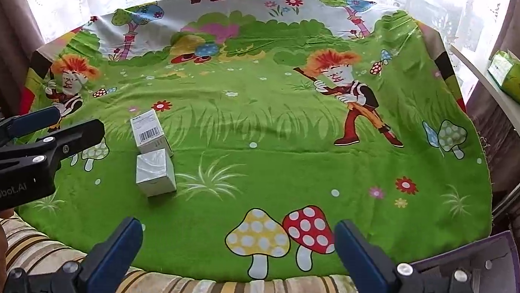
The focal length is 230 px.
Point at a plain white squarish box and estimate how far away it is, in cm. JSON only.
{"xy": [155, 172], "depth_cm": 24.8}
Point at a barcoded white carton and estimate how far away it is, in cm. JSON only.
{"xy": [148, 133], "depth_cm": 28.2}
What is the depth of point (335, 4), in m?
0.480
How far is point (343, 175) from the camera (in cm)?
26.3
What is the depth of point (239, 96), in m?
0.384
